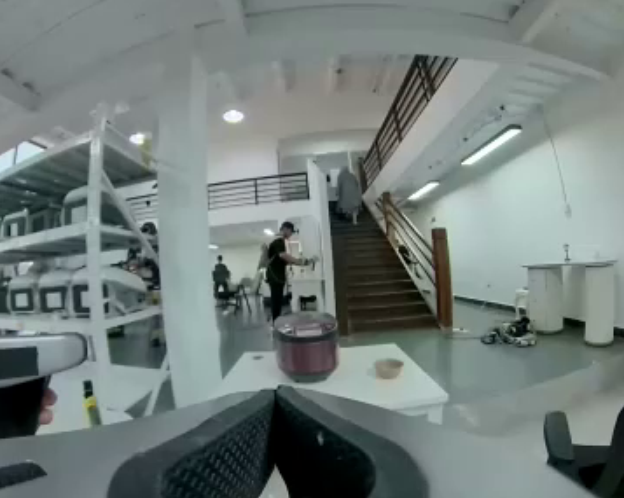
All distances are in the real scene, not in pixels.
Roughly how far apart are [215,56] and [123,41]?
734 millimetres

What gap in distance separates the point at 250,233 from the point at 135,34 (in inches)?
249.04

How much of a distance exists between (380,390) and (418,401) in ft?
0.449

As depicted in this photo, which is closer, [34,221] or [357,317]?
[34,221]

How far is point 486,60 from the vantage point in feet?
5.366

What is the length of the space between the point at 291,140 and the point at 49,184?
745.3 centimetres

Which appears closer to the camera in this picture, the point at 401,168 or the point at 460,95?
the point at 460,95

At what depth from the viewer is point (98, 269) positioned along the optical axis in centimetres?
85.4

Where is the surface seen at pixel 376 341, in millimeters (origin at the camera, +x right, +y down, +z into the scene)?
(774, 1079, 2990)

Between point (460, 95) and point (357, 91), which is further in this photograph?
point (357, 91)

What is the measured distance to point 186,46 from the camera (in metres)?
1.379

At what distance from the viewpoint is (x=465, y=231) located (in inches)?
181.77

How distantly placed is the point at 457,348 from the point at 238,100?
8.256 metres

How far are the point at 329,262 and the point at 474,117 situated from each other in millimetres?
2473

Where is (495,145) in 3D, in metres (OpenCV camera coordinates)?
(2.312, -1.289, 2.920)

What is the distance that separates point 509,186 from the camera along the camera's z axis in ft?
11.054

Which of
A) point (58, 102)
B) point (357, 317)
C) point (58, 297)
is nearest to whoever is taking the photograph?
point (58, 297)

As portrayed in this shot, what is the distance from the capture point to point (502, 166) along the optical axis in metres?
3.456

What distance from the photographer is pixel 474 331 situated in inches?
113.82

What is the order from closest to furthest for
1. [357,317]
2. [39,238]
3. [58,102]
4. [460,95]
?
[39,238], [58,102], [460,95], [357,317]

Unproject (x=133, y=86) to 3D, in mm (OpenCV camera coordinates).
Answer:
(-1281, -1236, 1525)

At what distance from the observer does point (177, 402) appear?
1.237m

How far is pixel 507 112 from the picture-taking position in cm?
271.8
